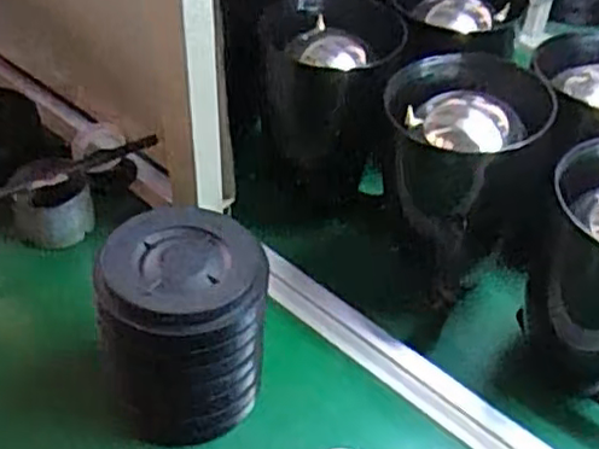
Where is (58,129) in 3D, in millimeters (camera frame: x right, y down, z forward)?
(-269, -105, 862)

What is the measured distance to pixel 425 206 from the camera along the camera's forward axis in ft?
2.266

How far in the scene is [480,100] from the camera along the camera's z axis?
641 millimetres

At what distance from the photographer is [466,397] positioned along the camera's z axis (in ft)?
2.073

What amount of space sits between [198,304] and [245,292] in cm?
3.4

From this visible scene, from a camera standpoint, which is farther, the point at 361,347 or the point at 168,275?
the point at 361,347

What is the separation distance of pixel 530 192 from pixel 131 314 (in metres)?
0.345

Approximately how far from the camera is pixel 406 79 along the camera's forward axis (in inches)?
25.91

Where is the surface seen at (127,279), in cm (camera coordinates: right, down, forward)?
(-11.7, 3.7, 52.1)

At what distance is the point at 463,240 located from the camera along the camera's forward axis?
27.53 inches

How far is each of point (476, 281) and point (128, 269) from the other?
33.4cm

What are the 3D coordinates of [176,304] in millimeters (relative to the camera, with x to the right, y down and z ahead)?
(-82, 54, 512)

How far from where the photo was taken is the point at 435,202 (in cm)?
68.1

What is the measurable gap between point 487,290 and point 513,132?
0.160 m

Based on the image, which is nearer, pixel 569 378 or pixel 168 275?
pixel 168 275

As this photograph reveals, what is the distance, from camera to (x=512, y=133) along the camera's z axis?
623 mm

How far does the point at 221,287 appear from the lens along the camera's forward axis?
20.75 inches

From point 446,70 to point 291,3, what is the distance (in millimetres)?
174

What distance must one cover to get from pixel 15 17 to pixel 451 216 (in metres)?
0.530

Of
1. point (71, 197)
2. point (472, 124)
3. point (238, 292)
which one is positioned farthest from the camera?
point (71, 197)

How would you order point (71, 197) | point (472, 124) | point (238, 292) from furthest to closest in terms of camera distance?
point (71, 197), point (472, 124), point (238, 292)

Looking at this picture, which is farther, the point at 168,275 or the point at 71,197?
the point at 71,197

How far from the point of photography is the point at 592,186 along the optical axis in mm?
586
